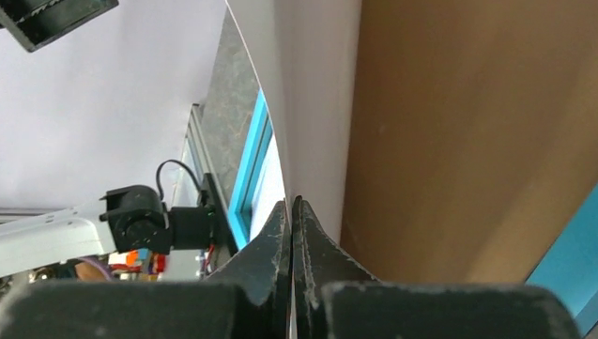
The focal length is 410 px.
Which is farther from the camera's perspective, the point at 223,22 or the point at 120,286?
the point at 223,22

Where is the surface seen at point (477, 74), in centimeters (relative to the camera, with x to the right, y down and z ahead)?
(9.1, -4.9, 20.6)

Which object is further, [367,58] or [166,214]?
[166,214]

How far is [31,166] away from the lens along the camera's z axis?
30.34 inches

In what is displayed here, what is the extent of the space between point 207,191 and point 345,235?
382 mm

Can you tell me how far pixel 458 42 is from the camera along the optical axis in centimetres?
21.8

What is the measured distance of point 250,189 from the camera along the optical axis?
18.13 inches

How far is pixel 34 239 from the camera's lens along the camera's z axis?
0.484 metres

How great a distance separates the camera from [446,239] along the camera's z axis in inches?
8.61

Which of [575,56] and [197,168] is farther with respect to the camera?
[197,168]

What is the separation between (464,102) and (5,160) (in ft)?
2.709

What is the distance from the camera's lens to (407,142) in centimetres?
24.9

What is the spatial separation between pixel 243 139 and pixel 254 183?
0.094m

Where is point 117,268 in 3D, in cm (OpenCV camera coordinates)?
(-42.1, 22.8, 94.0)

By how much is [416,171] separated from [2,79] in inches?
28.46

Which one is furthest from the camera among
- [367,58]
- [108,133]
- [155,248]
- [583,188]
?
[108,133]

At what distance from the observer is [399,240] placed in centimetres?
25.1

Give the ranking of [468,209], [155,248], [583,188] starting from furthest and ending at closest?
[155,248] > [468,209] > [583,188]

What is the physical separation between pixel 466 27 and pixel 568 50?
0.060 meters

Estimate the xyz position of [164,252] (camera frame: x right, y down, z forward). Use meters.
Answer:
(-0.180, 0.111, 0.545)

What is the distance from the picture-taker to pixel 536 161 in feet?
0.576

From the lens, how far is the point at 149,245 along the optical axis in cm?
53.3

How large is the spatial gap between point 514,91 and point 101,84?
0.720 metres
